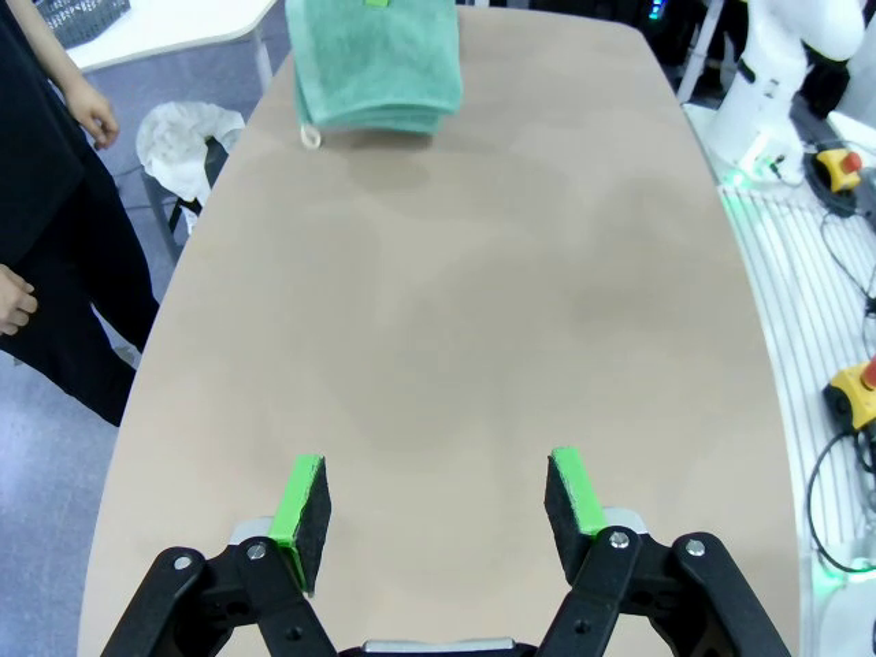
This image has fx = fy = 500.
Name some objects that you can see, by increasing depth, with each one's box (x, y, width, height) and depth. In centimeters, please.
white table: [79, 8, 720, 649], 46.2 cm
green towel: [286, 0, 177, 133], 46.6 cm
white table: [68, 0, 208, 92], 81.1 cm
white plastic bag: [136, 101, 109, 104], 118.7 cm

